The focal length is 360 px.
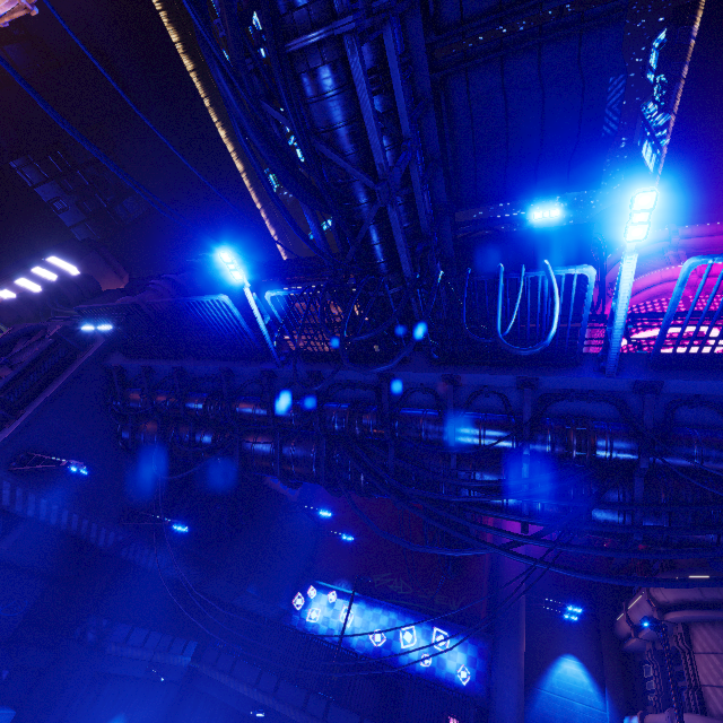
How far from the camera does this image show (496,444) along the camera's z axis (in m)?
7.82

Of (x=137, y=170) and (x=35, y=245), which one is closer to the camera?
(x=35, y=245)

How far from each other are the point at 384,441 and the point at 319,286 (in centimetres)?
454

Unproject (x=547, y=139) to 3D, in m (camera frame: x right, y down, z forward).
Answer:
(5.14, -6.14, 9.99)

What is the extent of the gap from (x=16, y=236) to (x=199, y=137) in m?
39.5

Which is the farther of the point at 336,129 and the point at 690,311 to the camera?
the point at 336,129

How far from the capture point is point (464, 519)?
24.4 ft

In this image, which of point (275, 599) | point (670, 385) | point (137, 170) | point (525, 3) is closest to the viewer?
point (670, 385)

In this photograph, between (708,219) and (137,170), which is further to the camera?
(137,170)

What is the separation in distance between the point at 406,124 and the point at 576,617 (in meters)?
29.5

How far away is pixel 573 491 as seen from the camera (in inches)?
296

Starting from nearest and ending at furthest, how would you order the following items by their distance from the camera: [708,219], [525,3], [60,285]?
[525,3]
[60,285]
[708,219]

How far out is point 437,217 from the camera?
11.3m

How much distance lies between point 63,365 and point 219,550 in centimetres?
1200

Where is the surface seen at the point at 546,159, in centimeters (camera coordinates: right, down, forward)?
(529, -577, 1035)

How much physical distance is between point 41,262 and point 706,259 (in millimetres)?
66640

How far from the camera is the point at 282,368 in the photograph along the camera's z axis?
967 centimetres

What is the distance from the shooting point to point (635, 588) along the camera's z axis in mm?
22953

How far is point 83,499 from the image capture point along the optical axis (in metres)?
12.5

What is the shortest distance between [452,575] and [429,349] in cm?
1727

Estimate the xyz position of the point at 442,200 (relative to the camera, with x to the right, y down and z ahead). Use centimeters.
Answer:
(257, -511, 1148)

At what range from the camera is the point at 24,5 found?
17.5m

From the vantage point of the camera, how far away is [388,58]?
7.37 metres
